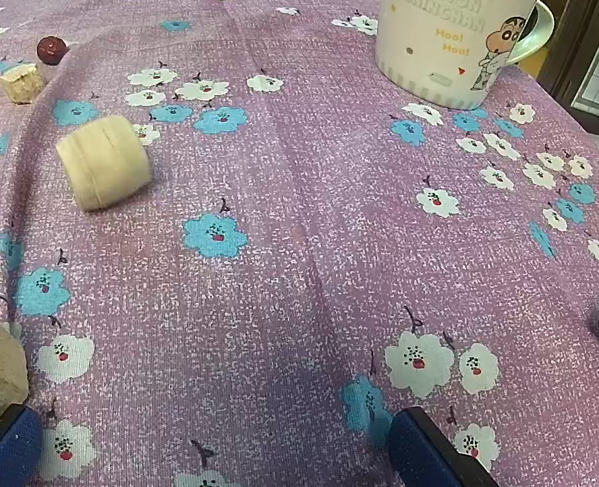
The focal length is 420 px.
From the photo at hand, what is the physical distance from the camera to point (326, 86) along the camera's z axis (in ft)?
0.753

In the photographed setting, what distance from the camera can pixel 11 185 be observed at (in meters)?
0.140

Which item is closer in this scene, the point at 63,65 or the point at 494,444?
the point at 494,444

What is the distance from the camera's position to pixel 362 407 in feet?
0.375

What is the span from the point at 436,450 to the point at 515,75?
0.320m

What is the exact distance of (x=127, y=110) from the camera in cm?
18.9

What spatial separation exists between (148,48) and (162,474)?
248 mm

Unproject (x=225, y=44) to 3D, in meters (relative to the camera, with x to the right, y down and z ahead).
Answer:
(-0.043, -0.133, 0.250)

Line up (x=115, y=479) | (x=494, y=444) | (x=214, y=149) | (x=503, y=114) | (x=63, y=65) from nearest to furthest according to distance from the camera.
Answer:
(x=115, y=479)
(x=494, y=444)
(x=214, y=149)
(x=63, y=65)
(x=503, y=114)

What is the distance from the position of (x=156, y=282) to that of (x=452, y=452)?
102 mm

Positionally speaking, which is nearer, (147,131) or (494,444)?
(494,444)

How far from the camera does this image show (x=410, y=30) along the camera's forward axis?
0.710ft

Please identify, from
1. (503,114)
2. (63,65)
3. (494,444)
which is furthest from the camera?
(503,114)

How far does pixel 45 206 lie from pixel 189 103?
0.092 metres

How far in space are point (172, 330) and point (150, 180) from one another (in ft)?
0.227

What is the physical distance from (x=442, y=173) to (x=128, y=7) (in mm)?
281

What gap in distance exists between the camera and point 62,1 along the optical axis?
0.998ft

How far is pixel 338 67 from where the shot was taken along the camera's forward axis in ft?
0.818

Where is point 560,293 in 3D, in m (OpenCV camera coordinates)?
(0.120, 0.018, 0.159)

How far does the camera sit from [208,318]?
0.125 m

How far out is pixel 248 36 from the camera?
0.861ft

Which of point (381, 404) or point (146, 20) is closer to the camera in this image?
point (381, 404)

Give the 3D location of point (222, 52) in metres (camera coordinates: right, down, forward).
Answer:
(-0.043, -0.122, 0.241)
